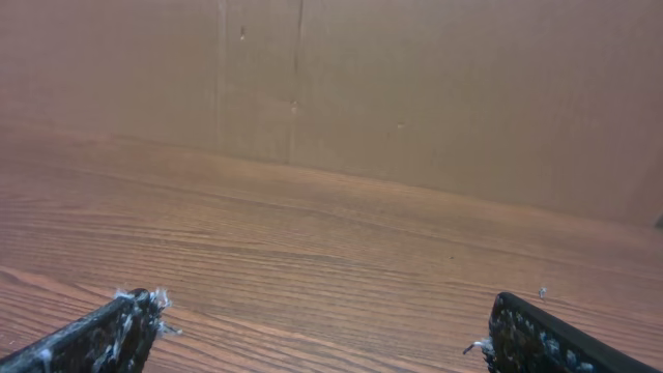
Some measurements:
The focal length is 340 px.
1. Relative to the camera, is the spot at <492, 28> farther off than the spot at <203, 265>?
yes
2. Can you tell me which is farther away, the spot at <238, 139> or the spot at <580, 20>?
the spot at <238, 139>
3. How far does the spot at <580, 20> sit from the spot at <203, 265>, in metres?
0.615m
4. Compute the norm of the vector from the spot at <563, 270> to the spot at <502, 151>. Report lengths in metres.
0.224m
5. How far from the camera would you say the spot at <502, 151> is, in metres?
0.578m
